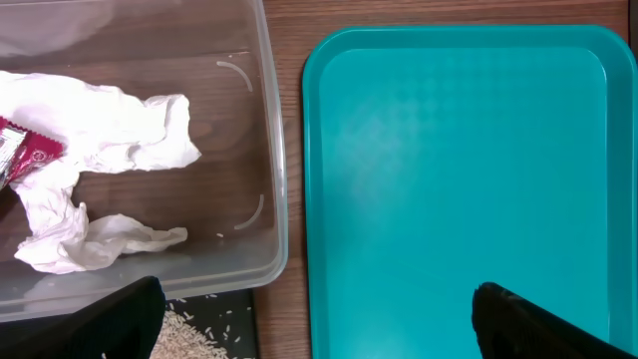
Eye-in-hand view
What distance is the red wrapper at pixel column 25, row 161 from the robot's fingertips? Reply in plain English.
=> It measures 25.3 centimetres.
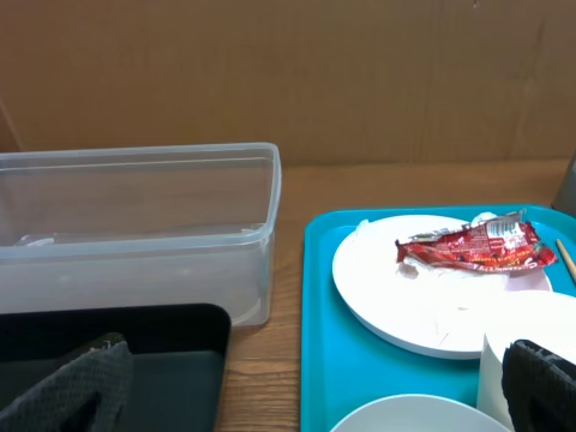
What distance is the wrapper from the robot's fingertips? Reply in plain English.
=> It measures 28.4 centimetres.
